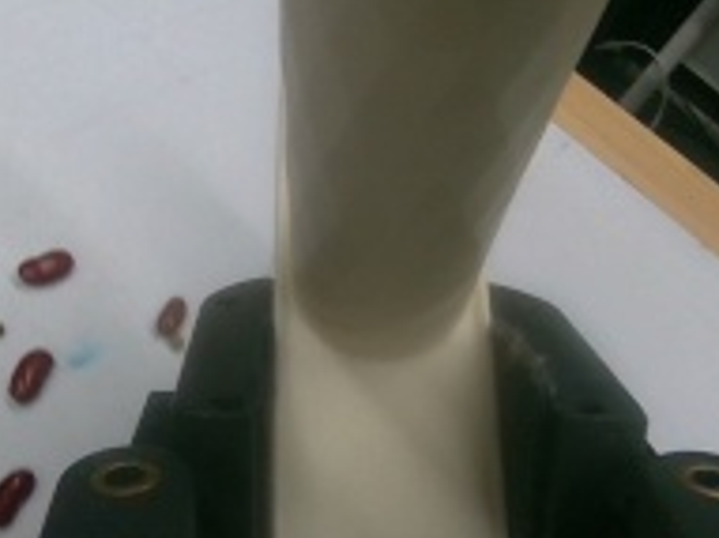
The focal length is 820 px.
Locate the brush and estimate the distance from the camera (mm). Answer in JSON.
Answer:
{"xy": [397, 253], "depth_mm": 88}

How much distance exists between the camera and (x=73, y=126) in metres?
0.286

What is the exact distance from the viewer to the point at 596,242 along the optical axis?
365mm

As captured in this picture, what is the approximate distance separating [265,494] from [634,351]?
273 mm

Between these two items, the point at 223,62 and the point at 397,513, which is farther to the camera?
the point at 223,62

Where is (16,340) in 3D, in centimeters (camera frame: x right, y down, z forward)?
(-9.7, 2.0, 22.4)

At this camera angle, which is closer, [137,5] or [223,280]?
[223,280]

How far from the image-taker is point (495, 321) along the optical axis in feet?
0.330

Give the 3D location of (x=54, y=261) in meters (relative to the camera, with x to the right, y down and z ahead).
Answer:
(-0.092, -0.002, 0.242)

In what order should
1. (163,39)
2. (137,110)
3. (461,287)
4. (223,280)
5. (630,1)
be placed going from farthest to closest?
(630,1) > (163,39) > (137,110) > (223,280) > (461,287)

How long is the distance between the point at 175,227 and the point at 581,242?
180mm

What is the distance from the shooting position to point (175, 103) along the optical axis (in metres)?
0.313

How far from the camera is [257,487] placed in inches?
3.17

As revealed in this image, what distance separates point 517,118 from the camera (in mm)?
75

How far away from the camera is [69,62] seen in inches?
12.01

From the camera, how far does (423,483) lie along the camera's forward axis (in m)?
0.089

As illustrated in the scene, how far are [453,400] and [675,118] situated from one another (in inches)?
67.60

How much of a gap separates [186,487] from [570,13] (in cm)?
5.0
